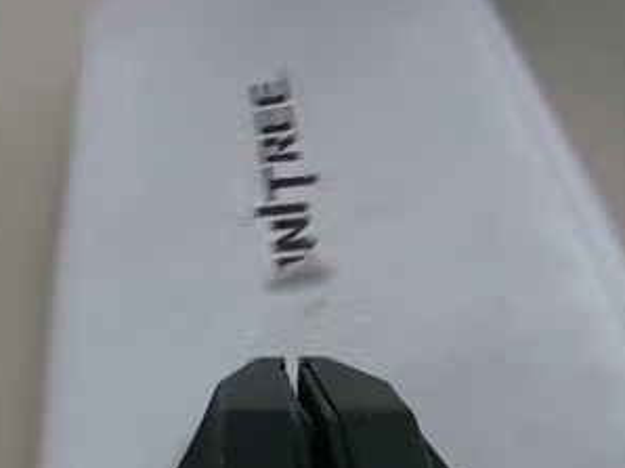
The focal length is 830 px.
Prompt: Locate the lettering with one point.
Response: 282,206

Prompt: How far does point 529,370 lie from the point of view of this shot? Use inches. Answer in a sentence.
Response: The estimated depth of point 529,370 from the camera is 4.0 in.

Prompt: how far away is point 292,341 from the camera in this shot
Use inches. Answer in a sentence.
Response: The depth of point 292,341 is 4.5 in.

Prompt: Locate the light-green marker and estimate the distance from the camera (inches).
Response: I don't see the light-green marker anywhere in the frame.

